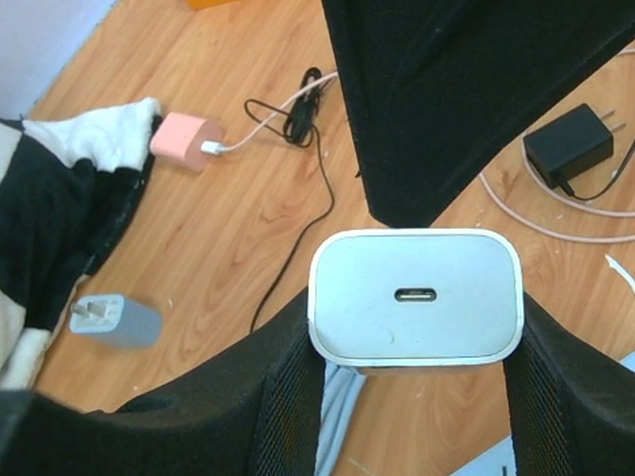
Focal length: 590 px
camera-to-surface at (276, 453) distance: 8.9 centimetres
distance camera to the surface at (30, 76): 66.9 centimetres
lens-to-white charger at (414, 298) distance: 11.3 centimetres
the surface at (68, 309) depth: 50.6 centimetres
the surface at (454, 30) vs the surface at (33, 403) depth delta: 4.8 centimetres
